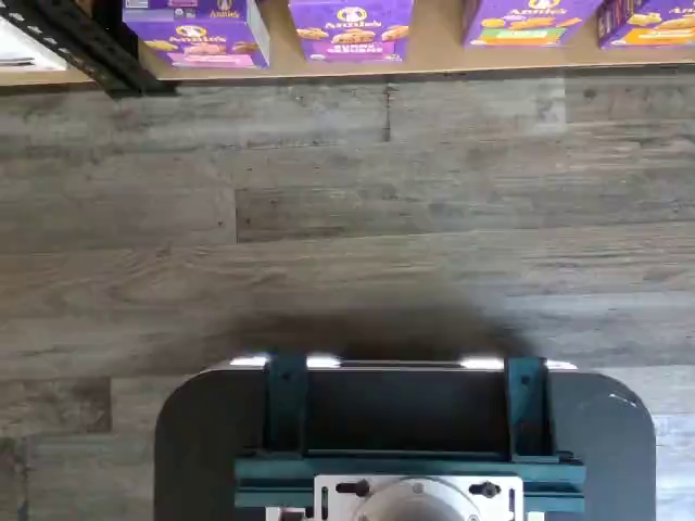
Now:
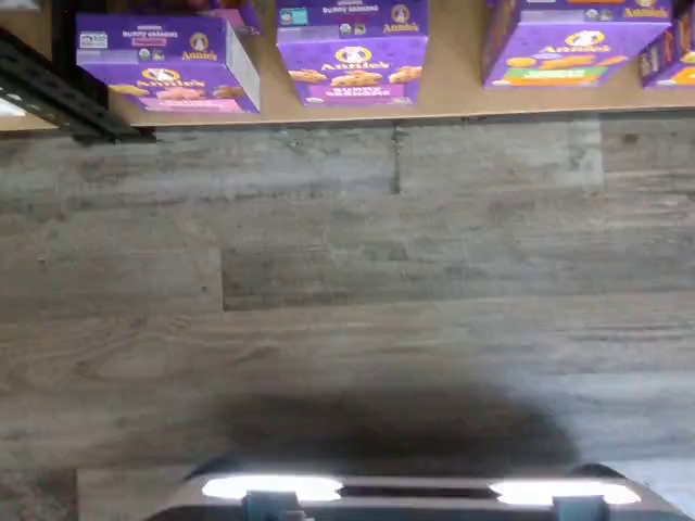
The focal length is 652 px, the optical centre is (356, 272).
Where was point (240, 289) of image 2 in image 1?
[251, 224]
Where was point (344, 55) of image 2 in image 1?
[344, 15]
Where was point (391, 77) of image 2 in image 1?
[383, 35]
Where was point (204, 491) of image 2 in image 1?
[232, 363]
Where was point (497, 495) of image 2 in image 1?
[463, 366]
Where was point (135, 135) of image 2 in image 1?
[159, 89]
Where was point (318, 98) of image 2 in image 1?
[321, 54]
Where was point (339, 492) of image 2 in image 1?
[338, 365]
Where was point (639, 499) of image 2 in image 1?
[575, 368]
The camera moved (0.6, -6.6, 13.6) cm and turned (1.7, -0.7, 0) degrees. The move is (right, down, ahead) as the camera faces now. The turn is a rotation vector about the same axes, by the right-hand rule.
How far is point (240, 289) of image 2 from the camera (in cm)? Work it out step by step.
In image 1: (251, 224)
Lens distortion: small
With the camera's turn undone = (251, 224) rotated by (-1.7, 0.7, 0) degrees = (259, 243)
Shift in y = 243 - 289 = -46 px
Pixels from centre = 243 - 272 = -29 px
Depth = (focal length * move down - pixels from centre * move ahead) / shift = (652 * (-6.6) - (-29) * 13.6) / (-46) = (-4303.2 - (-394.4)) / (-46) = -3908.8 / (-46) = 85.0 cm
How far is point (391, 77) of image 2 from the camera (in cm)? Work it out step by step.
In image 1: (383, 35)
Lens distortion: small
With the camera's turn undone = (383, 35) rotated by (-1.7, 0.7, 0) degrees = (391, 57)
Shift in y = 57 - 77 = -20 px
Pixels from centre = 57 - 272 = -215 px
Depth = (focal length * move down - pixels from centre * move ahead) / shift = (652 * (-6.6) - (-215) * 13.6) / (-20) = (-4303.2 - (-2924)) / (-20) = -1379.2 / (-20) = 69.0 cm
